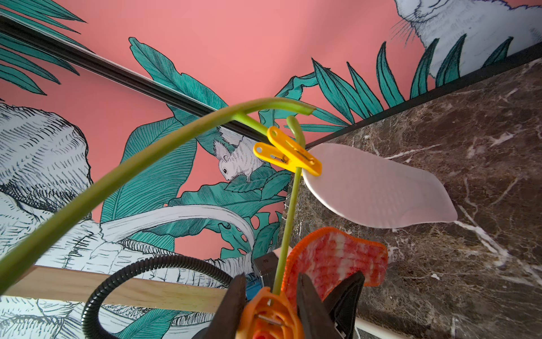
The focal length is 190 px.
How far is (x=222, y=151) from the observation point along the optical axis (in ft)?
2.180

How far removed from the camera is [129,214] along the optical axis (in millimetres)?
543

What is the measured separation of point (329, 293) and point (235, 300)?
184mm

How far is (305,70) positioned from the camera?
0.384 meters

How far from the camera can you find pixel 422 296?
0.822 ft

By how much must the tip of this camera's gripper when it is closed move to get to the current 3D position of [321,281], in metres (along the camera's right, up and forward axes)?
(0.055, -0.055, 0.104)

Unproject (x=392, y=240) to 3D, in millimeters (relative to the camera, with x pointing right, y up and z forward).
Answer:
(200, -99, 306)

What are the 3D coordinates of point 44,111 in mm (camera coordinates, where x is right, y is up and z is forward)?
(-583, 153, 494)

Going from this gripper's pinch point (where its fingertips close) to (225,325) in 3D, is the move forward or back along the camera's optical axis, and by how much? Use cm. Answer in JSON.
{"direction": "back", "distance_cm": 3.2}

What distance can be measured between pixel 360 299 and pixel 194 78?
0.599 metres

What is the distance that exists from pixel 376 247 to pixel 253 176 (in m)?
0.497

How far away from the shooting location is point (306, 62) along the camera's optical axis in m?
0.367

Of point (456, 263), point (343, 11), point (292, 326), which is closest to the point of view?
point (292, 326)

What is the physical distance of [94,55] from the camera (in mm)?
525

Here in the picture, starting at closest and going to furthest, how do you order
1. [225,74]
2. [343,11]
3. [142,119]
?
1. [343,11]
2. [225,74]
3. [142,119]

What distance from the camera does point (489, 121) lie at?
24.0 centimetres

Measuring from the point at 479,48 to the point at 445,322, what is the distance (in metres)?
0.339

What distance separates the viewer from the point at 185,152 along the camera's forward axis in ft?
2.025

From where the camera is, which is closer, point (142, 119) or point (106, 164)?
point (106, 164)

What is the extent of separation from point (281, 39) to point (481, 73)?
30.5 centimetres

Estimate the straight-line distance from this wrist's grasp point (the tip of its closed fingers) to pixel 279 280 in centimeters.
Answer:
1.7

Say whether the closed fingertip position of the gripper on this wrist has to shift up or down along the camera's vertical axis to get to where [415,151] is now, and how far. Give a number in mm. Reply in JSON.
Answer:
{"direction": "up", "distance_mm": 86}

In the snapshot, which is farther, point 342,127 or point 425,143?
point 342,127

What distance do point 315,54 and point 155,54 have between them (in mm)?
389

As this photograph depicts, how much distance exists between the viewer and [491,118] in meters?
0.240

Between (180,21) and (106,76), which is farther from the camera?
(106,76)

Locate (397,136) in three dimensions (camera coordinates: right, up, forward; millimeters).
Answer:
(239, 65, 352)
